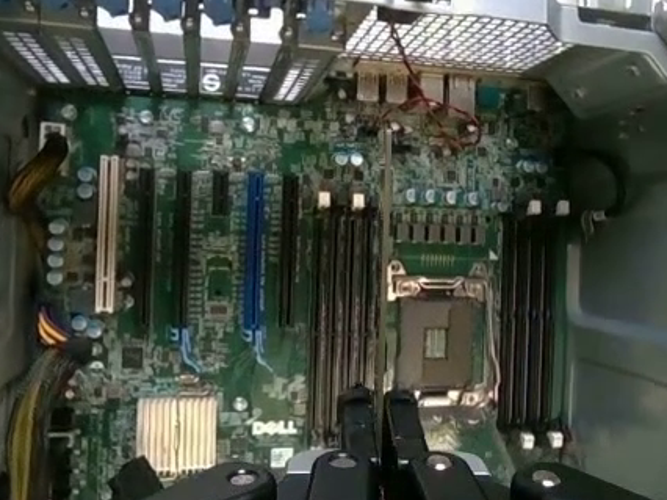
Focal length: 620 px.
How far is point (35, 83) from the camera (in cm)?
32.9
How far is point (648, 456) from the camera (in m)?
0.329
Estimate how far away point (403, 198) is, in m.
0.384
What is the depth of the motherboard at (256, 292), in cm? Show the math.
True span ≈ 26.9 cm
Opposite edges: (46, 306), (499, 276)
Span in the image = √((499 − 46)² + (306 − 276)²) = 454 px
Distance = focal length × true span ÷ span in the image = 620 × 26.9 ÷ 454 = 36.7 cm
